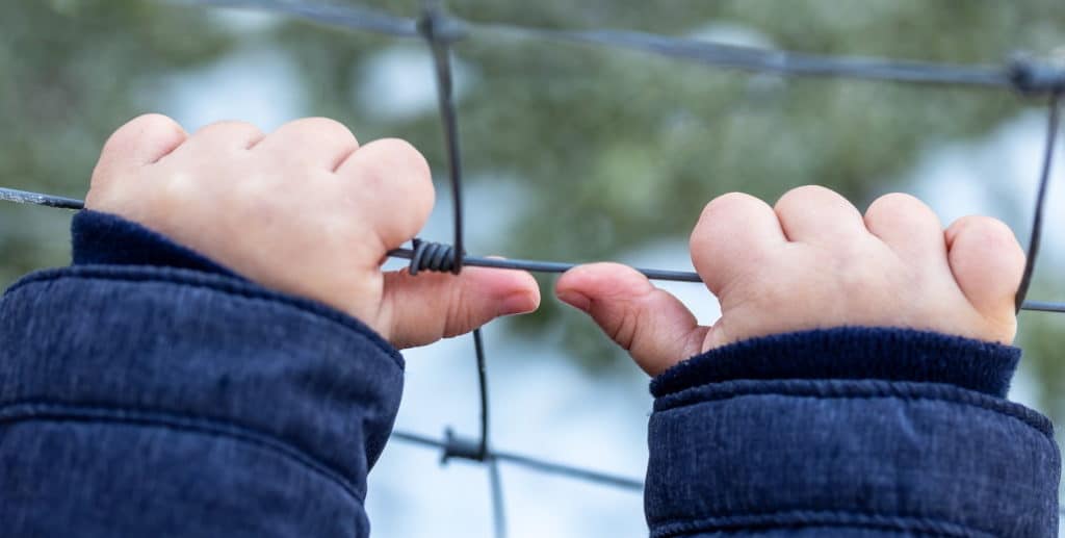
Need the jacket cuff at (852, 359)'s length.
=> Approximately 0.063 m
